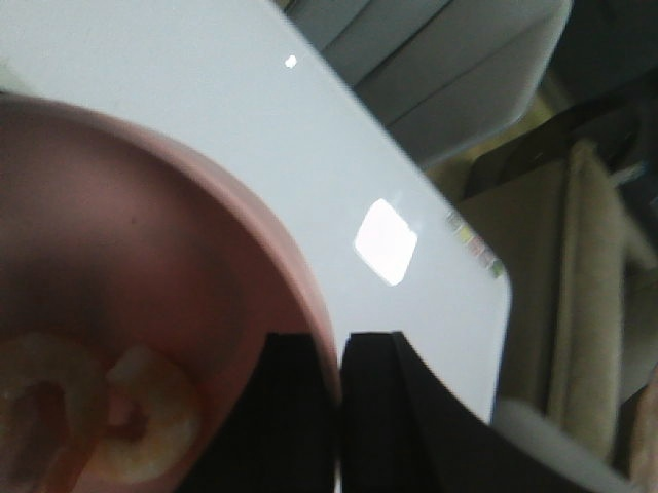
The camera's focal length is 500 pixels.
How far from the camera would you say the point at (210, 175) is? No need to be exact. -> 11cm
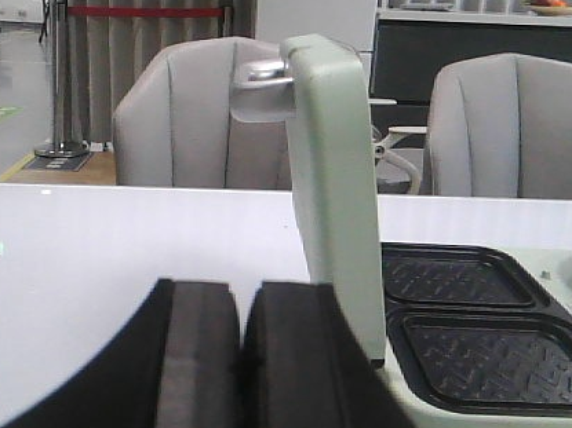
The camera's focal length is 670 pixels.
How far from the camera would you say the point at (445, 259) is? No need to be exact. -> 61cm
